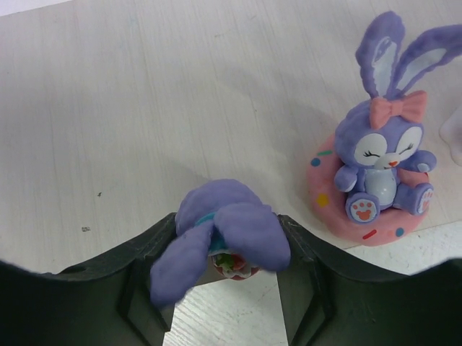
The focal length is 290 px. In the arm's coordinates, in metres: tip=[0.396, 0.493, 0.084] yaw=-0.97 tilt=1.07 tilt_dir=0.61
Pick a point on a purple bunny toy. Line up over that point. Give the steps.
Purple bunny toy: at (224, 234)
Spot straight below the gripper: (223, 207)
Error right in the image ≈ 0.003 m
Error up in the image ≈ -0.013 m
Image right, in the arm's axes = (cos(yaw), sin(yaw)) = (cos(-0.97), sin(-0.97)) = (0.565, -0.825)
Image up, in the arm's axes = (-sin(yaw), cos(yaw)) = (0.825, 0.565)
Move = error right * image right + error up * image up = 0.003 * (0.565, -0.825) + (-0.013) * (0.825, 0.565) = (-0.009, -0.010) m
Goal = tip + move = (0.396, 0.493) + (-0.009, -0.010) = (0.387, 0.483) m
Distance to move = sqrt((-0.009)^2 + (-0.010)^2) = 0.013 m
Already lined up (within 0.02 m)? 0.013 < 0.02, so yes
